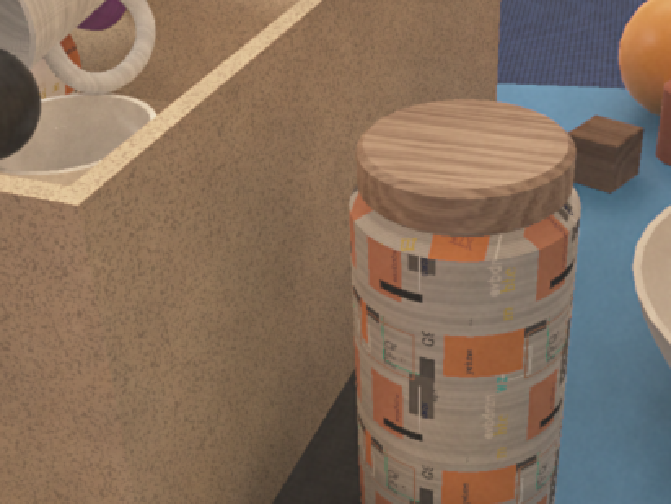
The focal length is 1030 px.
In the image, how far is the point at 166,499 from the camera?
0.306 metres

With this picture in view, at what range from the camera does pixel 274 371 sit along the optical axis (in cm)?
36.8

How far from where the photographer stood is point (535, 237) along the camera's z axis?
290 millimetres

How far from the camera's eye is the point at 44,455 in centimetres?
29.3

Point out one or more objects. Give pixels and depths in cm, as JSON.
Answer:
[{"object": "block", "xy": [606, 154], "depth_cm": 56.7}]

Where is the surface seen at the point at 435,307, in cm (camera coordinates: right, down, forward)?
(2.8, 1.6, 29.5)

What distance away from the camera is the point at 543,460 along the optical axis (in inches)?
13.26

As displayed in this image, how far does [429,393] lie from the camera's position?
1.025 feet

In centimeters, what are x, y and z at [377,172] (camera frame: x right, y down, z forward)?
(1.1, -2.2, 29.1)

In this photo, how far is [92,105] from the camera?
0.483 m

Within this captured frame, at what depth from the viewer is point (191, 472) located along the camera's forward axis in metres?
0.318
